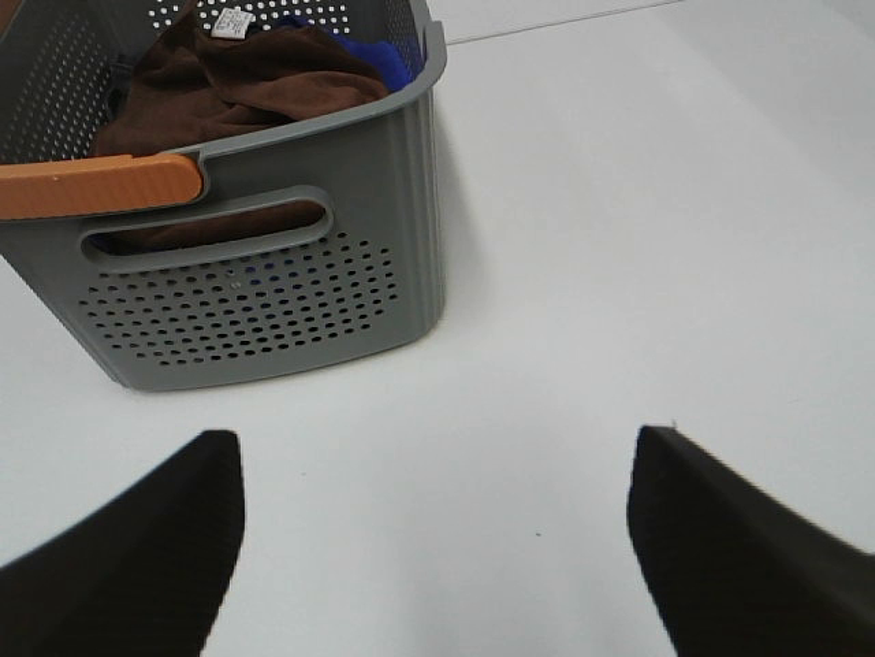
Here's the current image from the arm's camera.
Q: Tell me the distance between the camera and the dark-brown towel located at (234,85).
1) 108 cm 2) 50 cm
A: 2
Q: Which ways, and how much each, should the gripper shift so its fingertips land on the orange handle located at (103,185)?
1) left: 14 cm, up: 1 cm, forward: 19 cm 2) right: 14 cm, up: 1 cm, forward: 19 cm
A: 1
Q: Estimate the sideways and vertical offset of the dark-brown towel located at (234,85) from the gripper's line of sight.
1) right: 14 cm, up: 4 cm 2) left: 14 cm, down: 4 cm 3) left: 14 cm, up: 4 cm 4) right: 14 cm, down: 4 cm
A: 3
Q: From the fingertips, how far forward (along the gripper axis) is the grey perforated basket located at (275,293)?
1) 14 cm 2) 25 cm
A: 2
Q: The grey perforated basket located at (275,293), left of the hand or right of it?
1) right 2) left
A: 2
